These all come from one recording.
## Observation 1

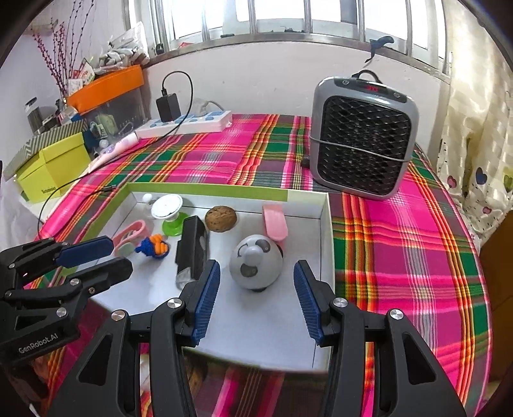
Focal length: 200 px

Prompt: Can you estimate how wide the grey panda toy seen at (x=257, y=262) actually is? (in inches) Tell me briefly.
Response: Roughly 1.8 inches.

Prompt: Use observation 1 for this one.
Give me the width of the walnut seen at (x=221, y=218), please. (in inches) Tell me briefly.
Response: About 1.2 inches, judging by the image.

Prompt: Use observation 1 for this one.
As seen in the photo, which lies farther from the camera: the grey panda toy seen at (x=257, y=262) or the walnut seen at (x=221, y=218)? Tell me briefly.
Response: Probably the walnut.

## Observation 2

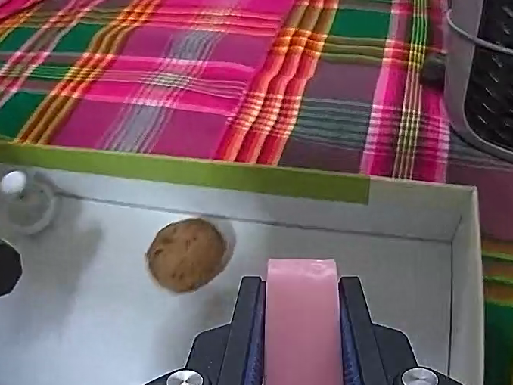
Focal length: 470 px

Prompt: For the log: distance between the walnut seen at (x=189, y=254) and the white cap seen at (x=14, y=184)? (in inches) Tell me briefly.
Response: Roughly 3.5 inches.

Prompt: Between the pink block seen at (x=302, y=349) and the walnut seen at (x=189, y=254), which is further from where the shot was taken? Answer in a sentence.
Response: The walnut is the more distant one.

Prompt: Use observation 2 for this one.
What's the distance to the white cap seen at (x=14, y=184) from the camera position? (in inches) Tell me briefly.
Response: Estimated at 6.9 inches.

